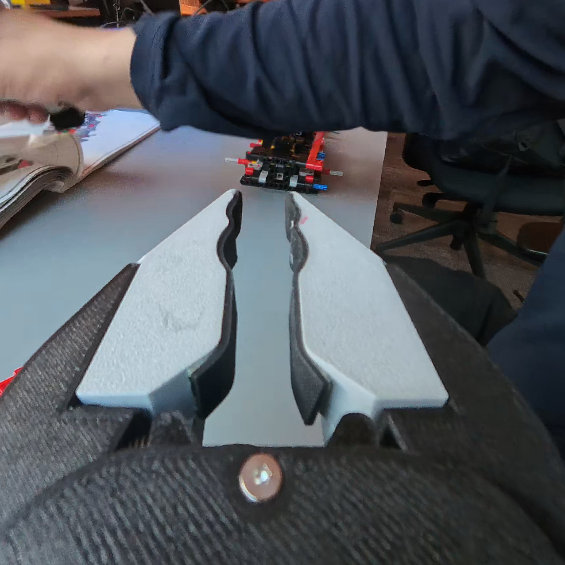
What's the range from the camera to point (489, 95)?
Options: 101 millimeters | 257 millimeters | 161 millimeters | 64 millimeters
257 millimeters
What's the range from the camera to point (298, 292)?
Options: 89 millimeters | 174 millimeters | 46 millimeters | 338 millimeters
89 millimeters
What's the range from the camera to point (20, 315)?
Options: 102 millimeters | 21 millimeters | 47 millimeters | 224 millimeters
224 millimeters
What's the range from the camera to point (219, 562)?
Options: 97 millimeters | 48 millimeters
48 millimeters
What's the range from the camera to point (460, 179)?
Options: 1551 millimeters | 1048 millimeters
1048 millimeters
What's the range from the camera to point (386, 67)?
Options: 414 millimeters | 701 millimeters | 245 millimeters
245 millimeters
